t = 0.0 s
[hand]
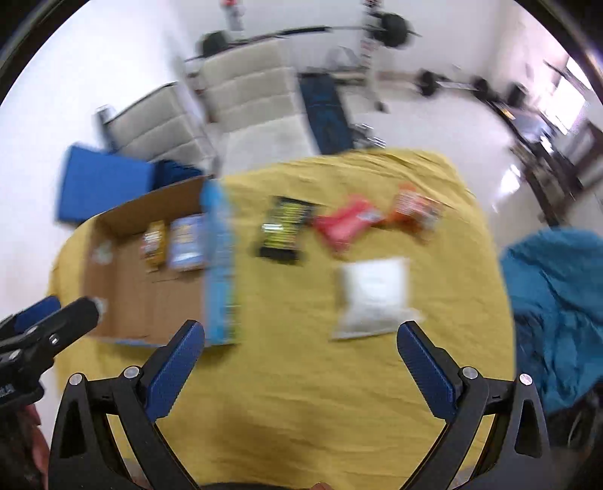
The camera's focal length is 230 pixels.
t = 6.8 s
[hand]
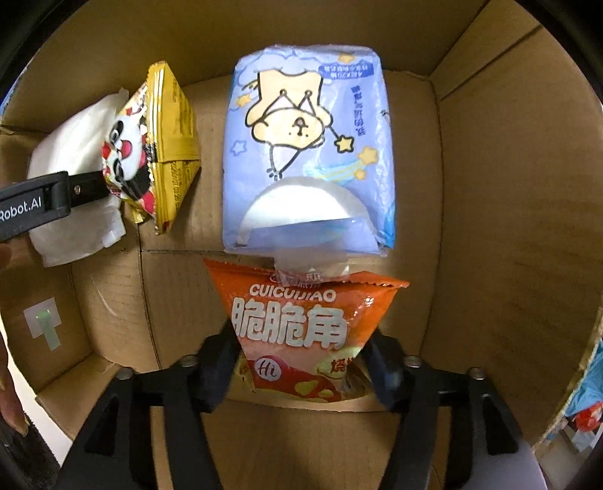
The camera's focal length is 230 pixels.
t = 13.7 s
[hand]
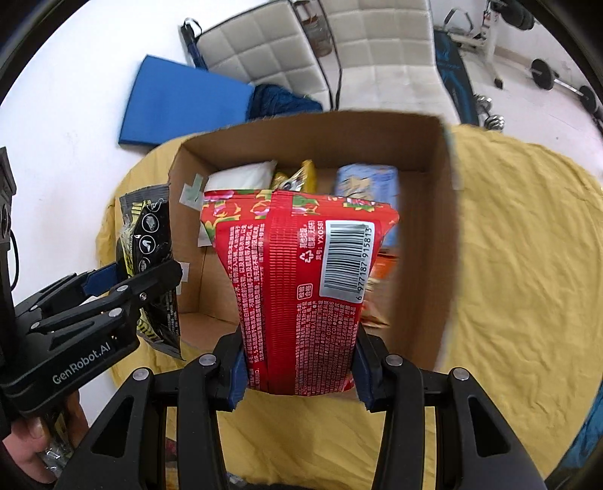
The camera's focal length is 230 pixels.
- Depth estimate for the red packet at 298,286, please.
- 8.3 centimetres
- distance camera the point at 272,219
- 8.1 centimetres
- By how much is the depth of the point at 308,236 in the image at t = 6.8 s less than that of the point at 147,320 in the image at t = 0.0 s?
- 29.7 centimetres
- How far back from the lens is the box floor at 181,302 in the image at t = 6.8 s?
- 14.0 centimetres
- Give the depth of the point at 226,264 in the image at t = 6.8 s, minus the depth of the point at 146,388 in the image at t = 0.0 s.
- 4.1 centimetres
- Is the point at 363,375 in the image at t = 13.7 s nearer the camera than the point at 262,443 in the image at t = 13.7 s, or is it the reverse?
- The point at 363,375 in the image at t = 13.7 s
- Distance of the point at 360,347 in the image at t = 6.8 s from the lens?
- 8.4 centimetres
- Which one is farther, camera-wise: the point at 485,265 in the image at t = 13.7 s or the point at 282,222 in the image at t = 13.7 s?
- The point at 485,265 in the image at t = 13.7 s
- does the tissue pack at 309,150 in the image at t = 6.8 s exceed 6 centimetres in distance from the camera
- Yes
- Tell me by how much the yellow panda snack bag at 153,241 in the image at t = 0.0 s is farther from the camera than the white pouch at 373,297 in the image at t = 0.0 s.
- 6.8 centimetres
